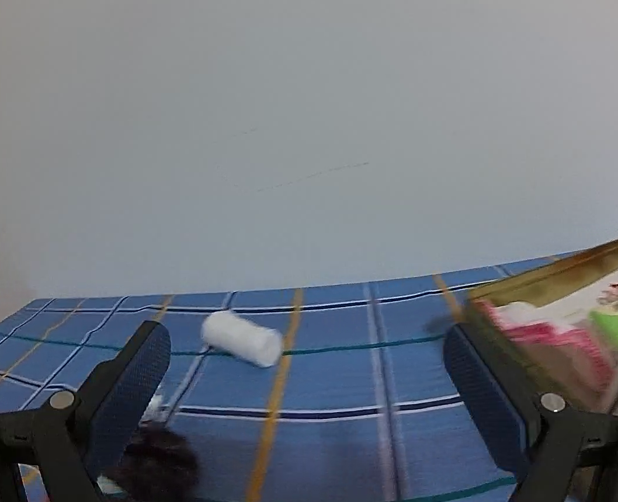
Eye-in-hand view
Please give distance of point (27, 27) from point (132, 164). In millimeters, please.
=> 301 millimeters or so.
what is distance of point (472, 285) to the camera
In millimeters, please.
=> Estimated at 362 millimeters.
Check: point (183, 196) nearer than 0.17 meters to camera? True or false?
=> false
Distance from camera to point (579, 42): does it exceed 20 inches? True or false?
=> false
